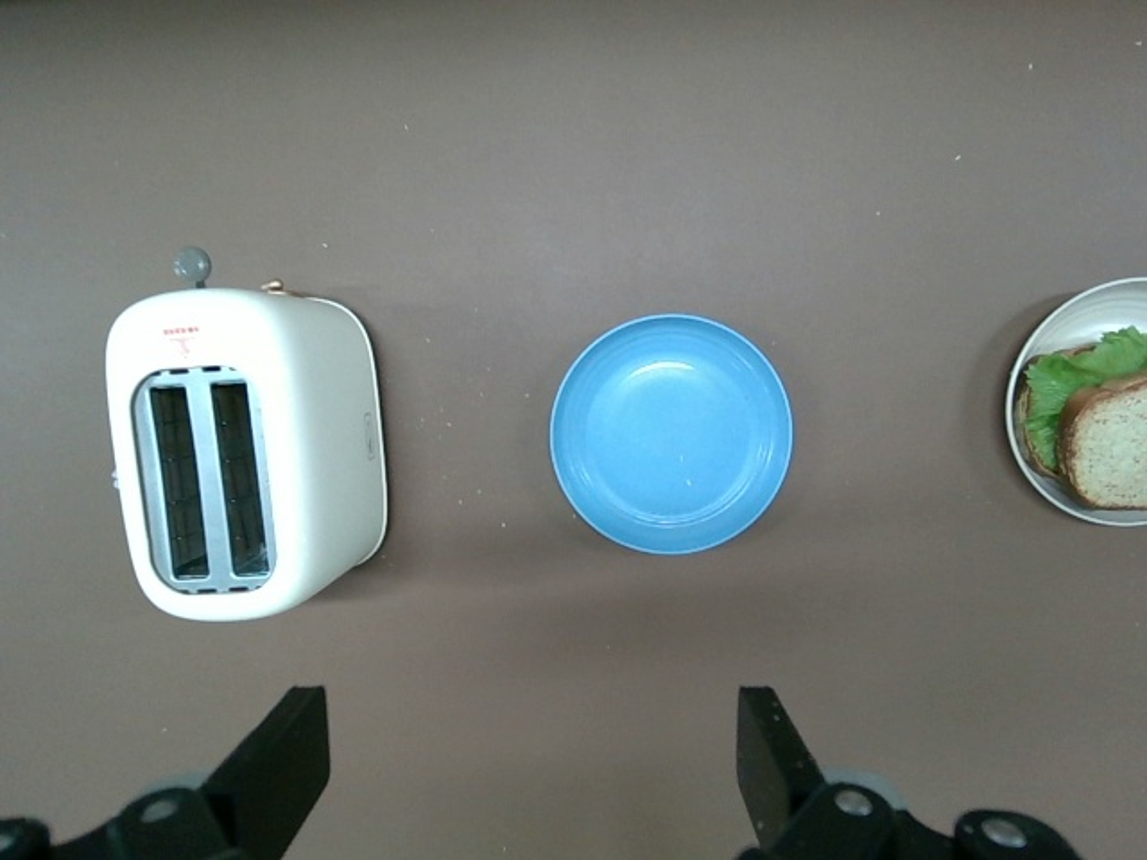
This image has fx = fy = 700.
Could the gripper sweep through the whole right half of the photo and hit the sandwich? yes
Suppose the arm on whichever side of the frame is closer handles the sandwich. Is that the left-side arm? no
